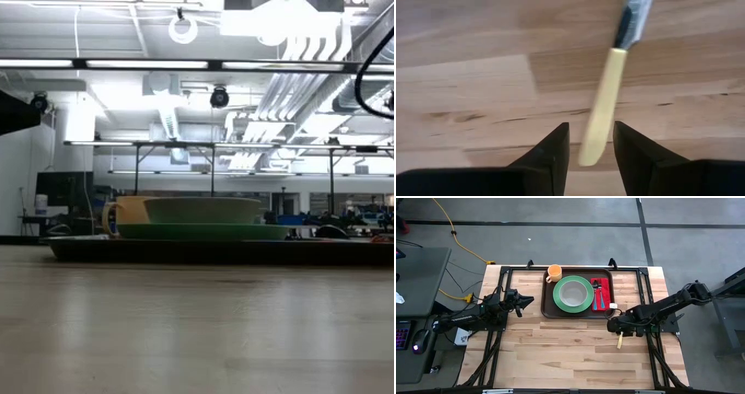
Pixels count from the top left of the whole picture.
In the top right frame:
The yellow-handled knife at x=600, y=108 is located 3.0 cm from the end effector's fingertips.
